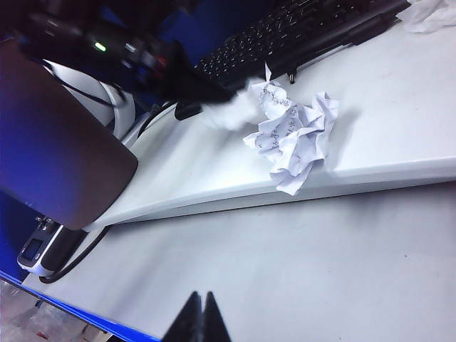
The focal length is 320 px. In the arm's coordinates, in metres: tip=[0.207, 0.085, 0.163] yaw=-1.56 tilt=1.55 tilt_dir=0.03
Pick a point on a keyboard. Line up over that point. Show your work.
Keyboard: at (301, 30)
Spot straight below the gripper: below the image
Error right in the image ≈ 0.073 m
Error up in the image ≈ 0.381 m
Image right, in the arm's axes = (cos(yaw), sin(yaw)) = (cos(-1.56), sin(-1.56)) = (0.011, -1.000)
Image up, in the arm's axes = (-sin(yaw), cos(yaw)) = (1.000, 0.011)
Move = error right × image right + error up × image up = 0.073 × (0.011, -1.000) + 0.381 × (1.000, 0.011) = (0.382, -0.069) m
Goal = tip + move = (0.207, 0.085) + (0.382, -0.069) = (0.589, 0.016) m
Distance to move = √(0.382² + (-0.069)²) = 0.388 m
Lined up before the move (within 0.02 m)? 0.388 ≥ 0.02, so no
